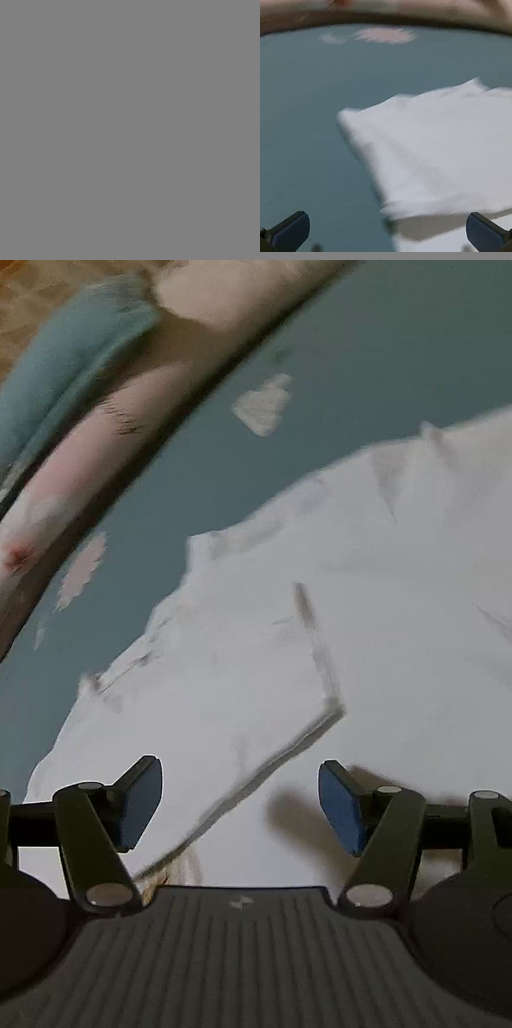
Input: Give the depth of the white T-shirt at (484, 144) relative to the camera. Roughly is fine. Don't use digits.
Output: twenty-six centimetres
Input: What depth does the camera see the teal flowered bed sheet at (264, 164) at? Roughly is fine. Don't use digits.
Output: twenty-one centimetres
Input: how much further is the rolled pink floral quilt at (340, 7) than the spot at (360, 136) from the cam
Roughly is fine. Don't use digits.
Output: thirty-nine centimetres
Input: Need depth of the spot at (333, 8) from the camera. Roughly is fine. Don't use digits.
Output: sixty-four centimetres
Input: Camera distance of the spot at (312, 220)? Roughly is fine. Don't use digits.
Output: seventeen centimetres
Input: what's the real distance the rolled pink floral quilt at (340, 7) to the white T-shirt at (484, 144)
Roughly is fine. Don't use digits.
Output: fifty-seven centimetres
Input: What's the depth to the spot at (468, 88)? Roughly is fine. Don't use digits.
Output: thirty-seven centimetres
